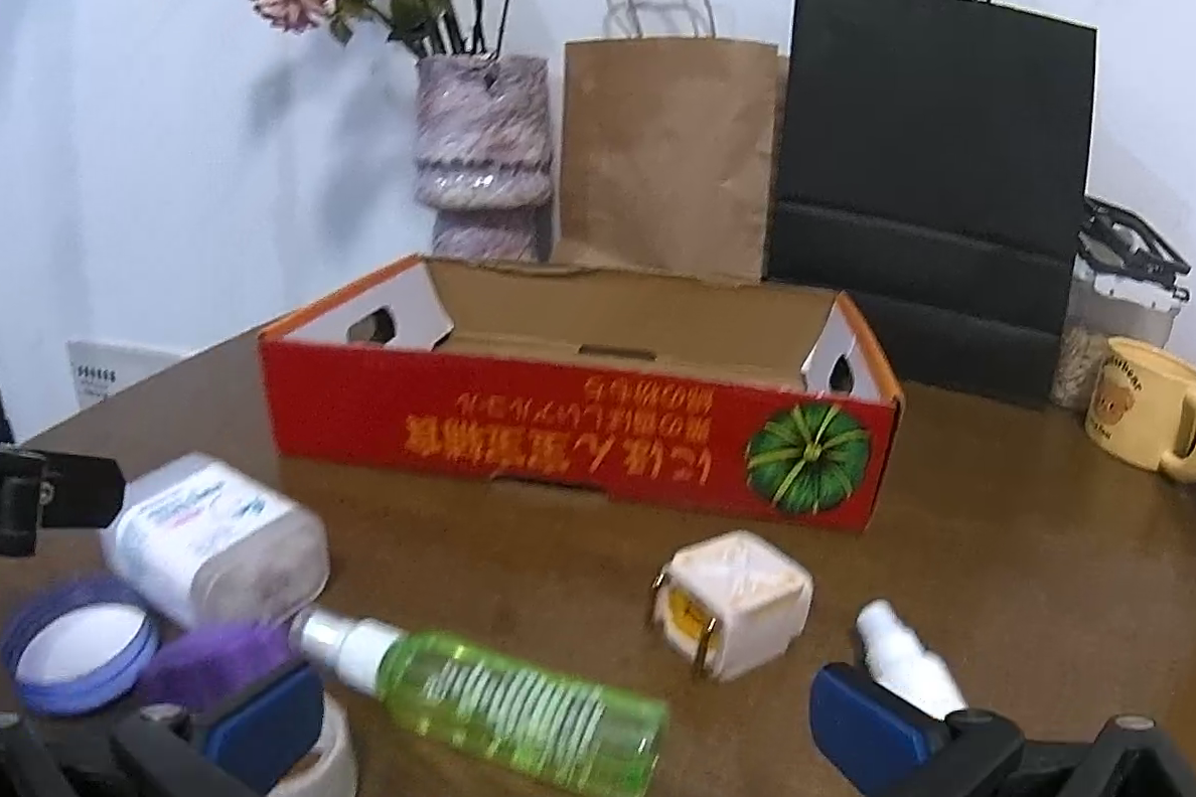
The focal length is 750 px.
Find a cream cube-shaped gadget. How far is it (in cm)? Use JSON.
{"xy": [731, 598], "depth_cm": 25.3}
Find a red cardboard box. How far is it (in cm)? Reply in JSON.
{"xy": [737, 397], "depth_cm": 33.3}
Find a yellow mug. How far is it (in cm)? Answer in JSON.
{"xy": [1151, 412], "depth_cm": 42.7}
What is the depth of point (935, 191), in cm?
50.5
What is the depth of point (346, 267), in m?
0.867
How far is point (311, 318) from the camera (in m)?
0.417
